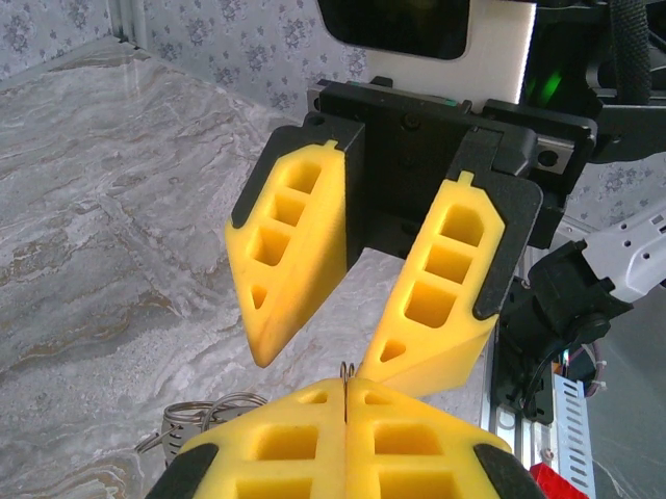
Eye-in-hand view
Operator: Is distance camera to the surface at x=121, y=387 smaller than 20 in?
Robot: yes
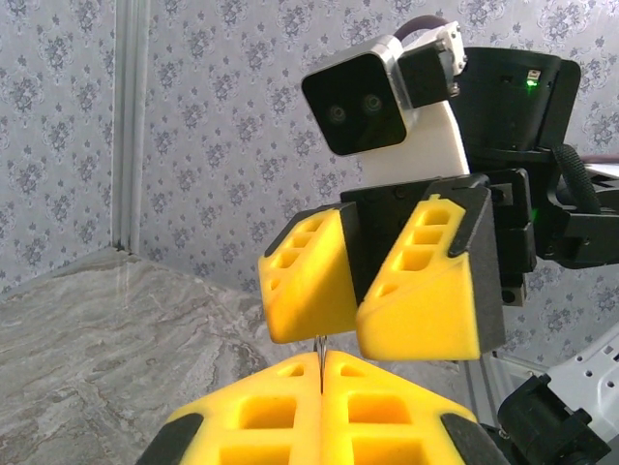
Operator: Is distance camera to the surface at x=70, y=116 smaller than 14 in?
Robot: no
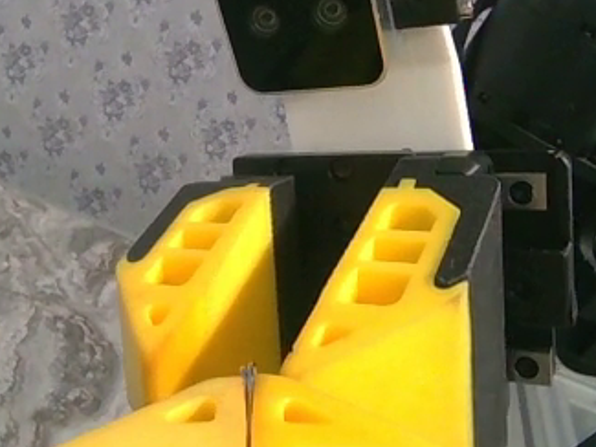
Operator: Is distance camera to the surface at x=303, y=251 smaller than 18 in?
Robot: yes
